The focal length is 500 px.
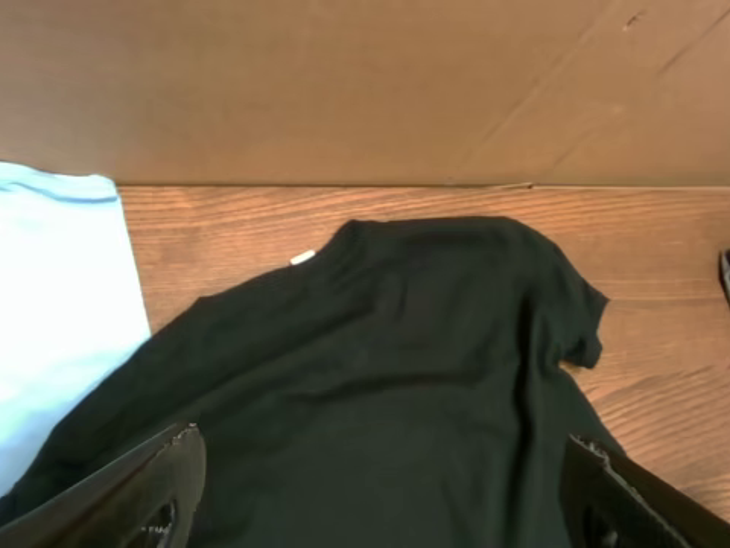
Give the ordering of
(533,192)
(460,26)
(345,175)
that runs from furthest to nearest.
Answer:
(533,192) → (345,175) → (460,26)

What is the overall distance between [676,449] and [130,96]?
0.653 metres

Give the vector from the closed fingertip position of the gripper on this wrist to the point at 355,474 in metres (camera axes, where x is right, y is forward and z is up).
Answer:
(-0.011, 0.347, -0.145)

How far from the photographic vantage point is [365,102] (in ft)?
1.374

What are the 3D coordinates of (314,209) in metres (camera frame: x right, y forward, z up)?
(-0.054, 0.529, 0.069)

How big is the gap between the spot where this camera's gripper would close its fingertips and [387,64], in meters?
0.346

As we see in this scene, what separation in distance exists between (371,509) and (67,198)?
386mm

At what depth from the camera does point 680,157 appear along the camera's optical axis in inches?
25.38

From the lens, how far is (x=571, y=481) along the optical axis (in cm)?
9.1

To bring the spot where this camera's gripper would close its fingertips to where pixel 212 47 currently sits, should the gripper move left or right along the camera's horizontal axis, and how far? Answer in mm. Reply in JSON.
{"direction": "left", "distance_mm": 106}

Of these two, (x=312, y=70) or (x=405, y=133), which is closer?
(x=312, y=70)

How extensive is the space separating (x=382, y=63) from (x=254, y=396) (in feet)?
0.977

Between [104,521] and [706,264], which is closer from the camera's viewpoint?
[104,521]

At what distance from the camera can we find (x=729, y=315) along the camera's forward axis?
2.155ft

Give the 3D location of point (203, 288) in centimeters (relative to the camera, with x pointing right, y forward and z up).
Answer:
(-15.0, 46.5, -1.4)

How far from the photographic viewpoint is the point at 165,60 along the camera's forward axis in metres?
0.339

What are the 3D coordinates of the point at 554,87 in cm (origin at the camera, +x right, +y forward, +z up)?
(17.5, 44.7, 17.2)

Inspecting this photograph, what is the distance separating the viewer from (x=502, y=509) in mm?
469

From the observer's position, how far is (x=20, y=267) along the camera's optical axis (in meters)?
0.415

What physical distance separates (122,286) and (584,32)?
44.2cm

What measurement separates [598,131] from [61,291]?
56.0cm

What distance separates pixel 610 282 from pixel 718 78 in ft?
0.826

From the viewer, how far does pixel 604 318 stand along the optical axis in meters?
0.590

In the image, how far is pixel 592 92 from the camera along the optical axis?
468mm

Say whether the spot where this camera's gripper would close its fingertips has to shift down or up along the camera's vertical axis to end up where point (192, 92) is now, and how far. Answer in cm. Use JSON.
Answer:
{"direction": "up", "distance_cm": 17.0}

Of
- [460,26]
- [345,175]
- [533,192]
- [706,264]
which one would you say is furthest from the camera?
[706,264]

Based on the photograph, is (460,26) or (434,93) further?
(434,93)
